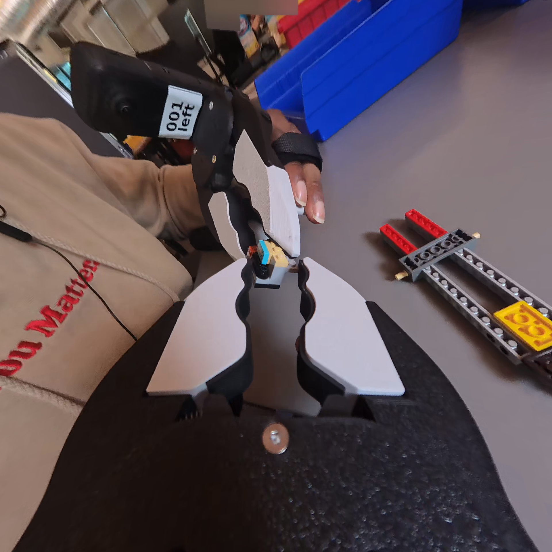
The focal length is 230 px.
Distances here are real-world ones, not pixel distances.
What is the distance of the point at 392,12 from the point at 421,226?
0.332 m

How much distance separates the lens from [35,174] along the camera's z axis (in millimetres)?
224

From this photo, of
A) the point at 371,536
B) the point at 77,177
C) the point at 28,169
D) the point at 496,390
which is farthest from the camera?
the point at 77,177

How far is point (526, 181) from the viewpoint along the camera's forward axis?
18.3 centimetres

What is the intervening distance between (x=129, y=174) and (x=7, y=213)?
0.159 metres

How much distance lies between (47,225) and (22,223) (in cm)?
1.6

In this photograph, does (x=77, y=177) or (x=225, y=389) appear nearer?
(x=225, y=389)

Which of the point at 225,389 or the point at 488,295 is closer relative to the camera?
the point at 225,389

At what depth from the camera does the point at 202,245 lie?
0.358 metres

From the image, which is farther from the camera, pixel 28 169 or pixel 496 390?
pixel 28 169

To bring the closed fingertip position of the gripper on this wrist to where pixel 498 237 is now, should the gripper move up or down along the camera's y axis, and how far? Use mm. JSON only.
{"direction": "up", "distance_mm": 20}

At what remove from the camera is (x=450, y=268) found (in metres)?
0.173

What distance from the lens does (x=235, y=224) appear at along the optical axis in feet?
0.579

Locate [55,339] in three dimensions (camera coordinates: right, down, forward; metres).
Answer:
(-0.166, 0.048, 0.175)

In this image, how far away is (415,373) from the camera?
0.219 ft

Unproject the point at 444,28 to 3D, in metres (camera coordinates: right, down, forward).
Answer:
(0.254, -0.373, 0.349)

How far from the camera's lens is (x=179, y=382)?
0.211 ft

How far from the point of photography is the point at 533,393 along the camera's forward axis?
4.67 inches

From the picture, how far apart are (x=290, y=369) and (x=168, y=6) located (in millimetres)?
5661

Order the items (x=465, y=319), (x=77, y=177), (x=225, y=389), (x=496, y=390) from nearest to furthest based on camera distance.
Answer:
1. (x=225, y=389)
2. (x=496, y=390)
3. (x=465, y=319)
4. (x=77, y=177)

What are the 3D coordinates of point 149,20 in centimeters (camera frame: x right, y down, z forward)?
(-228.1, -460.7, 418.1)

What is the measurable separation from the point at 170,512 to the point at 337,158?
1.248 ft

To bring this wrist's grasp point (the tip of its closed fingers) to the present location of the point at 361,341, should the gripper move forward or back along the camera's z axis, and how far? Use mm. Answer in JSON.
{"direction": "back", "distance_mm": 67}

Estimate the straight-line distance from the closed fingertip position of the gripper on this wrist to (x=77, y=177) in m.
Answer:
0.273

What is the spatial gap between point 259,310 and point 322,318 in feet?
0.528

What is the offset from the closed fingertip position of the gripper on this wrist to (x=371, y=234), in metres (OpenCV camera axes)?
(0.095, -0.033, 0.083)

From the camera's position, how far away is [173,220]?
1.188 feet
